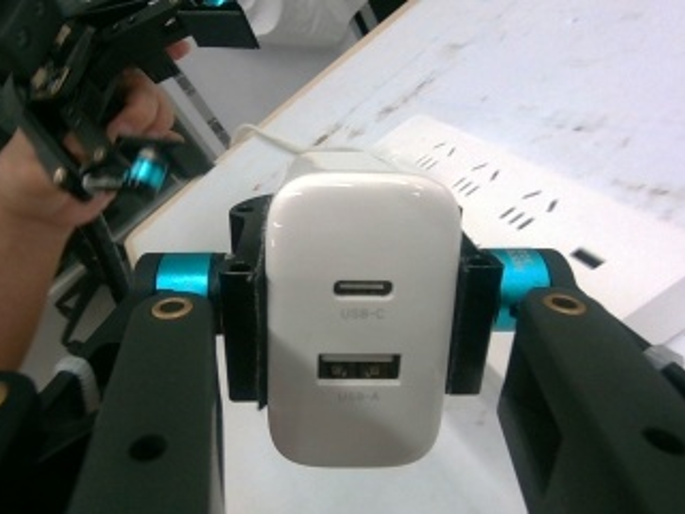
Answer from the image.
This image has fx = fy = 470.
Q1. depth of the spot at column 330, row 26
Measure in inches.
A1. Approximately 75.7 inches

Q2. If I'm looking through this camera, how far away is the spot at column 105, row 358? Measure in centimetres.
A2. Approximately 7.3 centimetres

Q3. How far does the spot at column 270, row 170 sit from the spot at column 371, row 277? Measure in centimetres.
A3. Approximately 41.0 centimetres

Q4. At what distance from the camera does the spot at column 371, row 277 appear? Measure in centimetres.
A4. Approximately 8.3 centimetres

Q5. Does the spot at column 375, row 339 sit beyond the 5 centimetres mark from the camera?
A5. Yes

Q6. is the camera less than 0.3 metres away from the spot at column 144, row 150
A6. Yes

